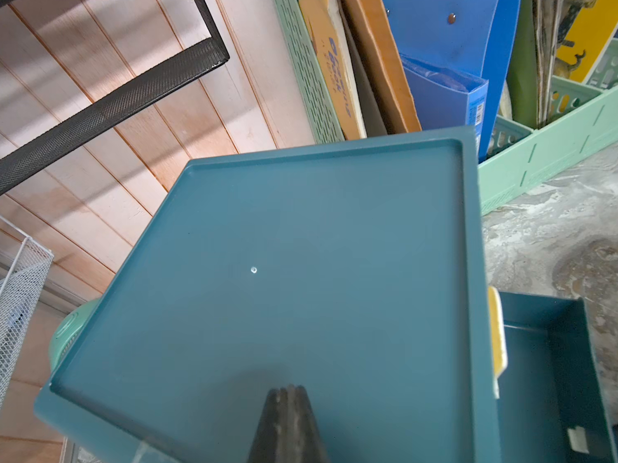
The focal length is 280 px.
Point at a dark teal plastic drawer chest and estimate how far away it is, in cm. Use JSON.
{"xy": [283, 266], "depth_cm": 13.8}
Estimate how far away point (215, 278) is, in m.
0.150
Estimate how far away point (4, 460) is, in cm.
36.2
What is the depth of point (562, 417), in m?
0.216
